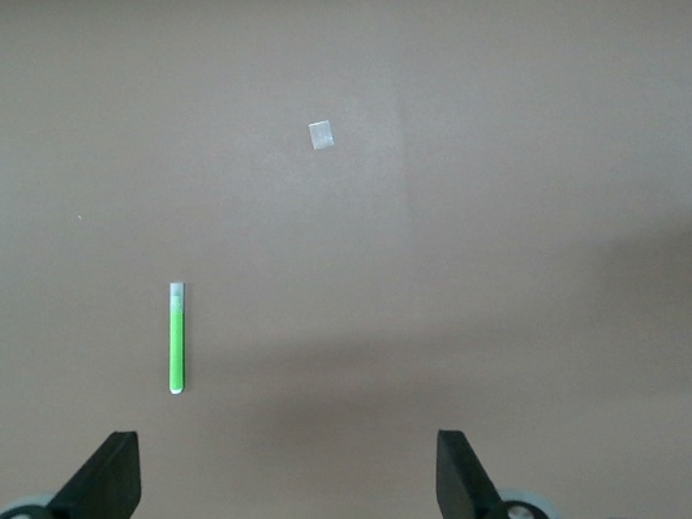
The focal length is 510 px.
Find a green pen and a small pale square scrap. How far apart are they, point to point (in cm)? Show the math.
Green pen: at (176, 338), depth ≈ 57.6 cm
Small pale square scrap: at (319, 133), depth ≈ 56.8 cm
Offset across the image ≈ 28.4 cm
Depth offset = 57.6 - 56.8 = 0.8 cm
Distance = √(offset across the image² + depth offset²) = √(28.4² + 0.8²) = 28.4 cm
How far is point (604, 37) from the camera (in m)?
0.55
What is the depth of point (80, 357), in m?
0.58
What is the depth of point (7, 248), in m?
0.58
